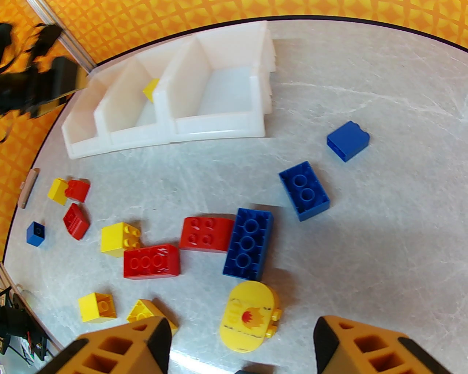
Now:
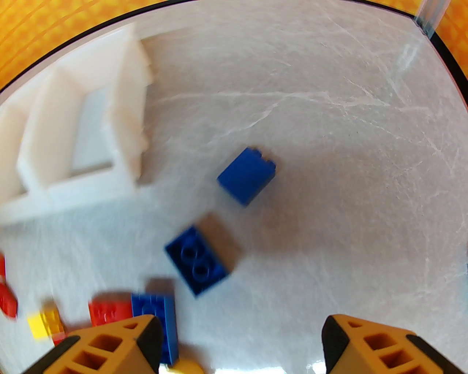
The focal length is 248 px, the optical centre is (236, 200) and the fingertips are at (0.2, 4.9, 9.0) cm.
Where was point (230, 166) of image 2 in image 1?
[336, 130]
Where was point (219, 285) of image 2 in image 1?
[317, 217]
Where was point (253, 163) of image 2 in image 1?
[354, 131]
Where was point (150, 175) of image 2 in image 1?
[271, 131]
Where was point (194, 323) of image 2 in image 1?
[286, 248]
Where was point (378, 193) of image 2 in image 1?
[442, 173]
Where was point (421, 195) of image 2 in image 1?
out of view
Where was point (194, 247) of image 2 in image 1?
[304, 177]
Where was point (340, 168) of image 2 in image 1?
[414, 149]
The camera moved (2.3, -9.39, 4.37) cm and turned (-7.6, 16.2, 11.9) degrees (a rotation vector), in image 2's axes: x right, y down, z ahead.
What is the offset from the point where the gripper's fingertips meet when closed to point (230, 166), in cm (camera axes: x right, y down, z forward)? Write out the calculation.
Same point in image 1: (336, 130)
Lens distortion: too large to triangulate
Depth ≈ 20.1 cm
Right of the camera = (x - centre x) · depth / focal length = (230 - 236) · 20.1 / 248 = -0.5 cm
Down from the camera = (y - centre y) · depth / focal length = (166 - 200) · 20.1 / 248 = -2.8 cm
From the fingertips = (right, down, depth) - fingertips = (-0.5, -2.8, 20.1) - (0.2, 4.9, 9.0) = (-0.7, -7.7, 11.1) cm
Is that point where the fingertips would close? no
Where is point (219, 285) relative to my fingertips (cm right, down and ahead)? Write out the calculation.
Same point in image 1: (317, 217)
Lens distortion: small
With the camera's turn undone = (317, 217) rotated by (7.6, -16.2, -11.9) degrees = (243, 175)
Shift in y = 175 - 285 = -110 px
Pixels from centre = 175 - 200 = -25 px
Depth = (focal length · move down - pixels from centre · move ahead) / shift = (248 · (-9.39) - (-25) · 4.37) / (-110) = (-2328.72 - (-109.25)) / (-110) = -2219.47 / (-110) = 20.2 cm
Right of the camera ≈ -1.4 cm
Down from the camera ≈ 7.3 cm
From the fingertips = (right, down, depth) - fingertips = (-1.4, 7.3, 20.2) - (0.2, 4.9, 9.0) = (-1.6, 2.4, 11.2) cm
Is that point where the fingertips would close? no
